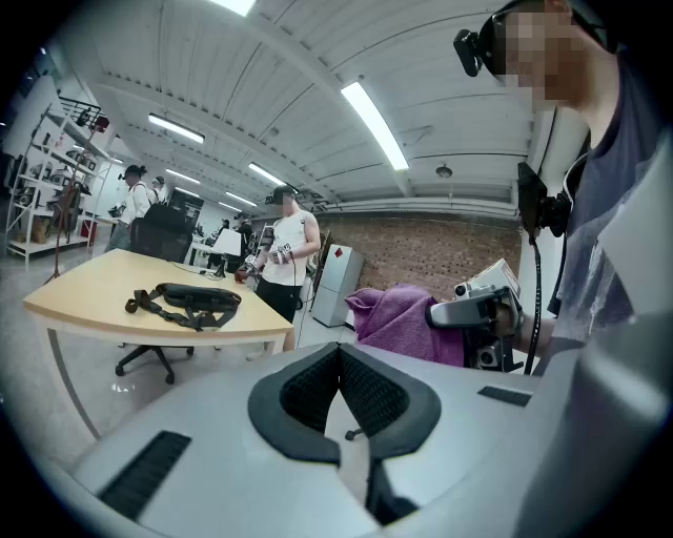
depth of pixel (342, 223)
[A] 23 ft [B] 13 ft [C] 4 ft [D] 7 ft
B
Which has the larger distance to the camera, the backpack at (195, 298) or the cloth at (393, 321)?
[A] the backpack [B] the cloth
A
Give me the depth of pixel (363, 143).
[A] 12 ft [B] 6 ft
B
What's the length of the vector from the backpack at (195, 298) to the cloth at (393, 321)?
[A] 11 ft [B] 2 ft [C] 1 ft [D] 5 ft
B
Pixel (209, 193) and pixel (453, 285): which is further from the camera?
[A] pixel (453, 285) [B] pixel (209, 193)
B
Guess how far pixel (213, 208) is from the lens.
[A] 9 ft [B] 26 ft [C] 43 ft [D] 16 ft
D
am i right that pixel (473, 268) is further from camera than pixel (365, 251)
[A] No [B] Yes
A
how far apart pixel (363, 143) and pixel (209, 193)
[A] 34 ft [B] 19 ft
B
